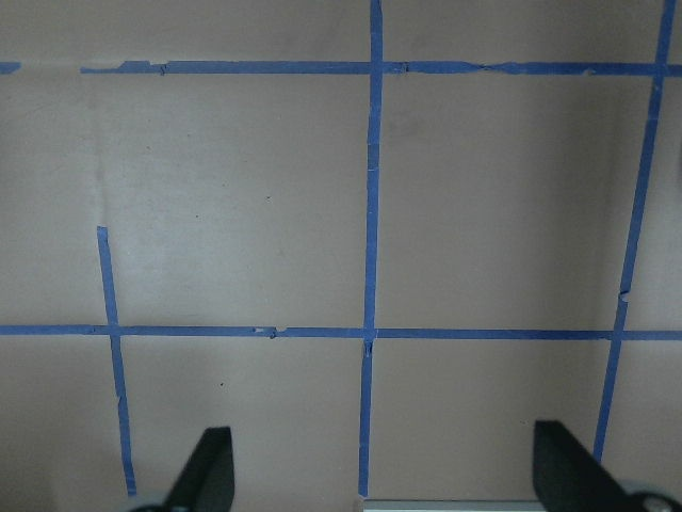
### Tell me the distance from the viewpoint to the point at 81,122.
42.9 centimeters

### The point at 139,390 is how far from the camera?
49.5 centimeters

### Find the distance between the point at 631,297 and the camera.
46.4 centimeters

### Which lies at the greater depth: the point at 145,101 or the point at 250,409?
the point at 250,409

